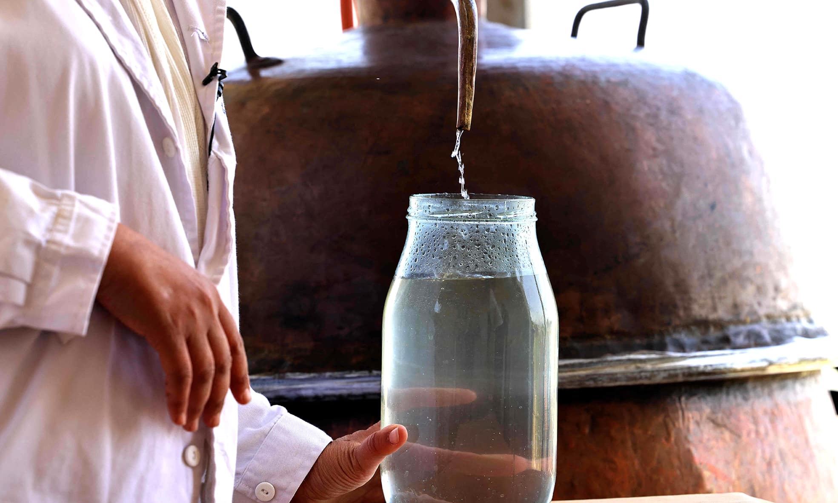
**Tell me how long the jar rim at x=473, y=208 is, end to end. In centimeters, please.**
Around 11.0 cm

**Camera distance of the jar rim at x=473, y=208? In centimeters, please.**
Around 99.9 cm

